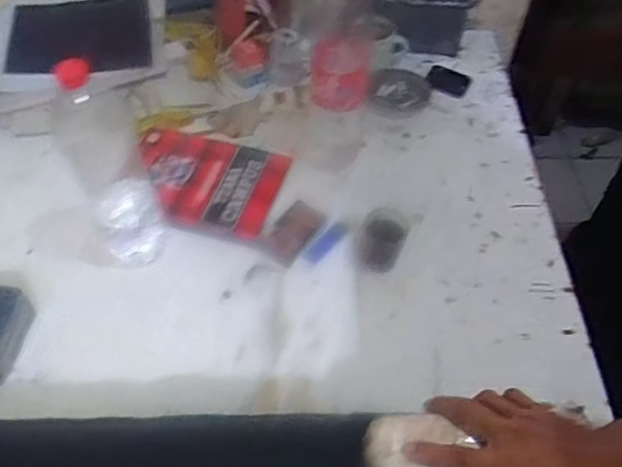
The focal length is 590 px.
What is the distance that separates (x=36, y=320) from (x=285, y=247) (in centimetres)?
35.1

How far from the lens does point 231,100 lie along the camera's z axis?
1.02 meters

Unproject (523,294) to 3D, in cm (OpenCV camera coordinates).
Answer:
(28.9, 8.3, 79.7)

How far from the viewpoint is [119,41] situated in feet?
3.57

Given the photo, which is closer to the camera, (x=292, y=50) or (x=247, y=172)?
(x=247, y=172)

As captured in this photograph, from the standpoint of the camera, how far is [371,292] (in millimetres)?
806

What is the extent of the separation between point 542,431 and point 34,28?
1.08 metres

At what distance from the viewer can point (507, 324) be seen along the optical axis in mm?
777

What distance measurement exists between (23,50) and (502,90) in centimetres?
90.1

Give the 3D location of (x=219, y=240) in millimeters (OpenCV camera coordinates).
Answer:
(-129, 10, 830)

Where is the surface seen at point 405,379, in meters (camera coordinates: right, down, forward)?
(0.121, 0.189, 0.753)

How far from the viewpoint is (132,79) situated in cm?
100.2

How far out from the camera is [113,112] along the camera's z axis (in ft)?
3.23

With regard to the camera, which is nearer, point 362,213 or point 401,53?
point 362,213

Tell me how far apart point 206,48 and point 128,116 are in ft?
0.67

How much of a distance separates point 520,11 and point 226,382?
854mm

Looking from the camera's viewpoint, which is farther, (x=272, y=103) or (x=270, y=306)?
(x=272, y=103)

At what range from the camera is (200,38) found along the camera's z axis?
1.10m

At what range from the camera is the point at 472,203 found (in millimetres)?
883

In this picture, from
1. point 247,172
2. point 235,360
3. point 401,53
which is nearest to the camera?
point 235,360

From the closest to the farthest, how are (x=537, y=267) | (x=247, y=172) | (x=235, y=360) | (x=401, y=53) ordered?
(x=235, y=360)
(x=537, y=267)
(x=247, y=172)
(x=401, y=53)

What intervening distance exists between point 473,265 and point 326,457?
37.8 cm

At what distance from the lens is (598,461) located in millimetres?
480
